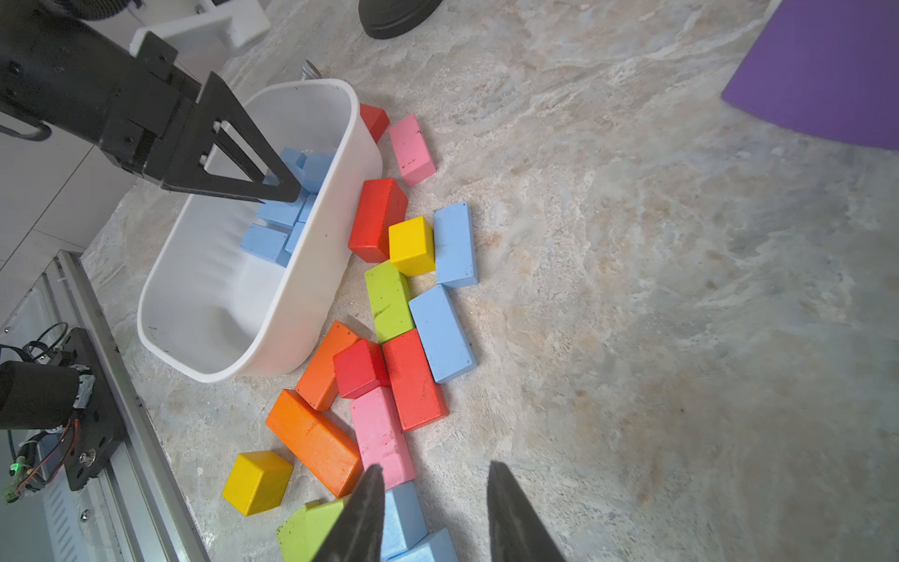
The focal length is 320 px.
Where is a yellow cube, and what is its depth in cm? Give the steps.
Position in the image: (413, 246)
Edges: (389, 248), (433, 245)
Size in pixels = sqrt((433 - 389)**2 + (248 - 245)**2) = 44 px
Real size ~ 3.4 cm
Distance from the camera = focal length * real size / size in pixels = 320 * 3.4 / 44 = 24.7 cm
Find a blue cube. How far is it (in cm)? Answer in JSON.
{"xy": [404, 511], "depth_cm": 18.8}
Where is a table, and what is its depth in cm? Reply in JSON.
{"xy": [682, 340], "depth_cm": 18.2}
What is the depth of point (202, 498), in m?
0.274
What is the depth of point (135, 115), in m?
0.195
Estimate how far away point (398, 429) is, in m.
0.218
